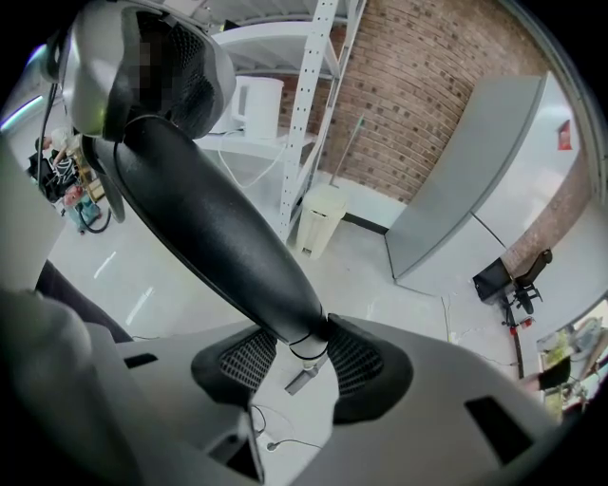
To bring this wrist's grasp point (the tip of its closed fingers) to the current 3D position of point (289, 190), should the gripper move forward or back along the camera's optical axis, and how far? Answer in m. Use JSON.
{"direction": "forward", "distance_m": 0.448}

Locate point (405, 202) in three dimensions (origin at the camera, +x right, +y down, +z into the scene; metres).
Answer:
(0.855, -0.361, 1.034)

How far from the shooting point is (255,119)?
443 mm

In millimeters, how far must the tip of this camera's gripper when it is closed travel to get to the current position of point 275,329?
25

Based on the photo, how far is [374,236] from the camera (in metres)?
1.217

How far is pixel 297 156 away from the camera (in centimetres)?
44.8

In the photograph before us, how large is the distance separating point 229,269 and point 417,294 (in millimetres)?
1302

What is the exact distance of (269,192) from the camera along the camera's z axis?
3.115ft

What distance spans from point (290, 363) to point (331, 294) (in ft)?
1.399

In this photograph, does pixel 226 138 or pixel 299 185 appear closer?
pixel 226 138

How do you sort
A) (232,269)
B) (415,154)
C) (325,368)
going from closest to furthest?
(232,269) < (325,368) < (415,154)

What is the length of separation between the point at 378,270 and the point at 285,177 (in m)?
0.900

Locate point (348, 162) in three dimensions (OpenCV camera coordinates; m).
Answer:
(0.336, -0.621, 0.965)

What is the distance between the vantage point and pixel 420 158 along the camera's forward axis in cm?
76.6

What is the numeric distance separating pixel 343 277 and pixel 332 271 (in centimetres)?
8.0

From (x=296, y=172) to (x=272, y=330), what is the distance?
1.703 ft

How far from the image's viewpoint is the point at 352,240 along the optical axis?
1.127m

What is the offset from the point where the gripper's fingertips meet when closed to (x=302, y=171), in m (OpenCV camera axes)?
(0.004, -0.426, 0.568)

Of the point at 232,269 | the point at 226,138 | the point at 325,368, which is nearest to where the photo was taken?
the point at 232,269

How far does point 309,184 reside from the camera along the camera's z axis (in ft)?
3.553

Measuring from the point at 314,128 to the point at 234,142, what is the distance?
664mm

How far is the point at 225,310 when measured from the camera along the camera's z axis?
652mm

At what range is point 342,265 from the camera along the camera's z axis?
0.957m

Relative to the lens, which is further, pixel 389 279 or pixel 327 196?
pixel 389 279

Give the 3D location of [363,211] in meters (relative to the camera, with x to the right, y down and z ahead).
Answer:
(0.522, -0.299, 1.179)

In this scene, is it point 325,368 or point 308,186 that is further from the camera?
point 308,186

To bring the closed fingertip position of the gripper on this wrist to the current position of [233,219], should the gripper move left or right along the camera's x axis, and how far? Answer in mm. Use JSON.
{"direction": "left", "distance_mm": 24}
